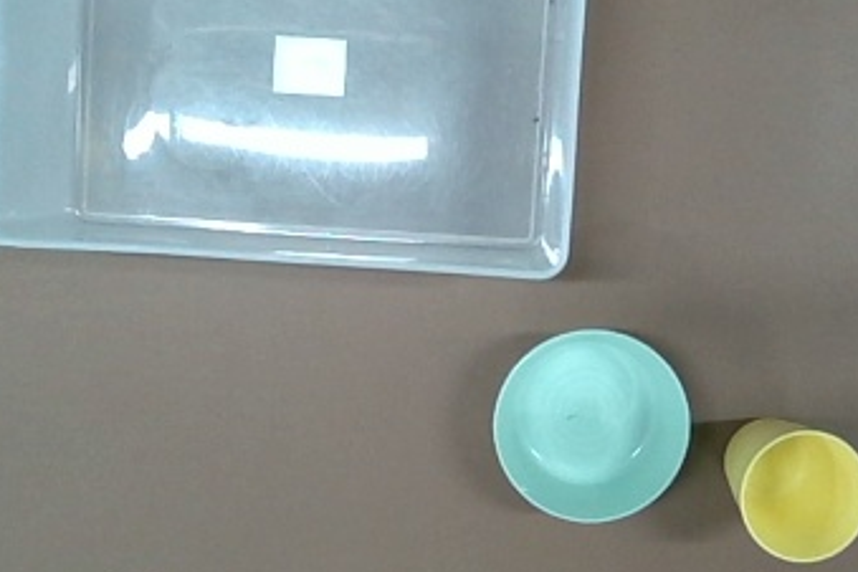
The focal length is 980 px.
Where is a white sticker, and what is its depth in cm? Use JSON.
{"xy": [310, 62], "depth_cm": 62.2}
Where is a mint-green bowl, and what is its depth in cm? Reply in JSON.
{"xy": [590, 421], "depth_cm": 64.2}
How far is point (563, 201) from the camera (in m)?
0.548
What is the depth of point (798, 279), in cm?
63.8
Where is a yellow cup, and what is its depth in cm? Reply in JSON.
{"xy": [798, 479], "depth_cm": 61.5}
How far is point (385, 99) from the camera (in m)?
0.624
